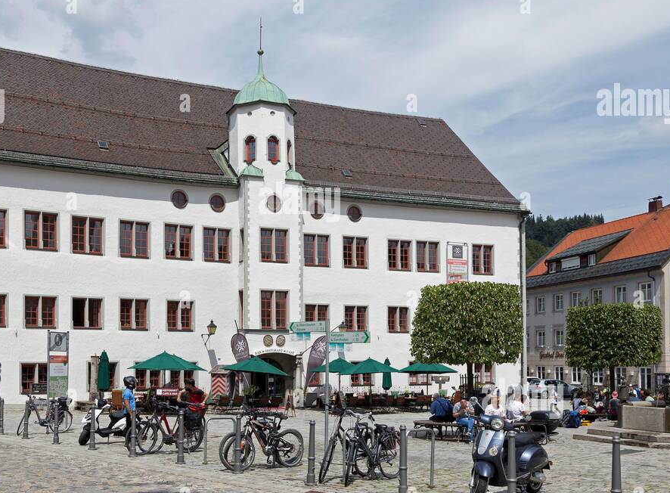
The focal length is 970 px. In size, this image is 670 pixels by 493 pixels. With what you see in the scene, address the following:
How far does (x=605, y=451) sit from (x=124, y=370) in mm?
24157

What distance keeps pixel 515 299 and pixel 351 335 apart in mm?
27048

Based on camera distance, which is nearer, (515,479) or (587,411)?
(515,479)

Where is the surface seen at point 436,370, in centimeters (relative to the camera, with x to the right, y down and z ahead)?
(384, 471, 3684)

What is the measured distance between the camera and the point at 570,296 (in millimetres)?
70333

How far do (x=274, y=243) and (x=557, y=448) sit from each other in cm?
2376

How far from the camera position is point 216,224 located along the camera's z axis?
43264 mm

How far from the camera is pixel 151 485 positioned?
14.1m

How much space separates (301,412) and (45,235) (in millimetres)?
12619

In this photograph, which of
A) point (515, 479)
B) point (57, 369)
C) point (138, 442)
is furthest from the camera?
point (57, 369)

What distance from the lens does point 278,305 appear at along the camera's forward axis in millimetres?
43526

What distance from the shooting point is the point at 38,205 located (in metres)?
38.7

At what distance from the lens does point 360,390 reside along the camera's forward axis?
44.6 metres

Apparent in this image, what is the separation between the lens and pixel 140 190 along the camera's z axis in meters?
41.4

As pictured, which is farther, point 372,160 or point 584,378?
point 584,378

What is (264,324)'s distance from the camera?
43.1 meters

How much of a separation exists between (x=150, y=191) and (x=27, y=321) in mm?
7705

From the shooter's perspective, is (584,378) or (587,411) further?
(584,378)

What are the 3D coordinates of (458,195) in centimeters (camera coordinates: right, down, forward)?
(628, -260, 4946)

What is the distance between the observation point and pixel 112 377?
40.5 metres

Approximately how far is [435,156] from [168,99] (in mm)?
14744

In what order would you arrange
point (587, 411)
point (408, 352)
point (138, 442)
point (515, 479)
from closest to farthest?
point (515, 479)
point (138, 442)
point (587, 411)
point (408, 352)

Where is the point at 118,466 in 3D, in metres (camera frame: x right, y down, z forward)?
(-3.75, 3.82, 16.68)
